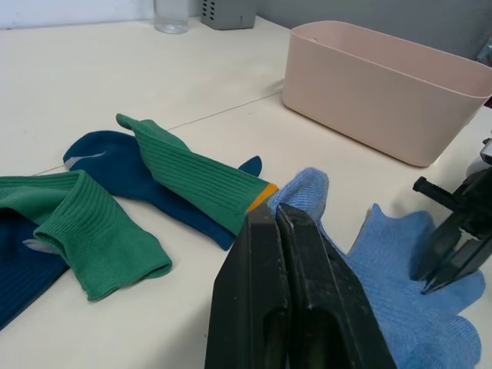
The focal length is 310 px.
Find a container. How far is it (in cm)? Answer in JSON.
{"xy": [402, 96], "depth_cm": 33.0}
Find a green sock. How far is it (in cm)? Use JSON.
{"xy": [110, 253], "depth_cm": 20.4}
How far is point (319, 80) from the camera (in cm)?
37.9
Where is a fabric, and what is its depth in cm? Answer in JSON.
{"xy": [426, 334], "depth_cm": 18.4}
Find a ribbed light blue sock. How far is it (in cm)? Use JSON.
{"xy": [28, 270], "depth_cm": 19.0}
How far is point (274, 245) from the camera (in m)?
0.069
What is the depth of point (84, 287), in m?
0.189
